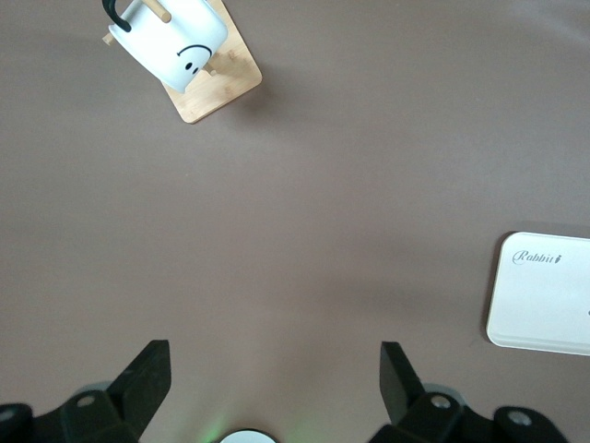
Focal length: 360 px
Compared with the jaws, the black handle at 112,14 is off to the left.
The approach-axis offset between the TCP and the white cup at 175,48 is twenty-one centimetres.
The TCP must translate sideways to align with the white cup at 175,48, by eleven centimetres to the left.
